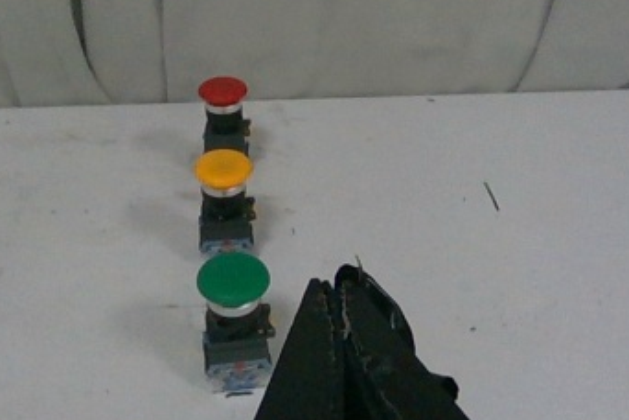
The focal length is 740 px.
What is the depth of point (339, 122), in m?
0.66
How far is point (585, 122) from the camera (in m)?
0.65
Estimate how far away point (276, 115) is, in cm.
68.0
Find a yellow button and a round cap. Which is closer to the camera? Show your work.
Yellow button: pixel (225, 170), depth ≈ 47.1 cm
Round cap: pixel (232, 280), depth ≈ 38.1 cm
Comparison: 38.1 < 47.1
Closer: round cap
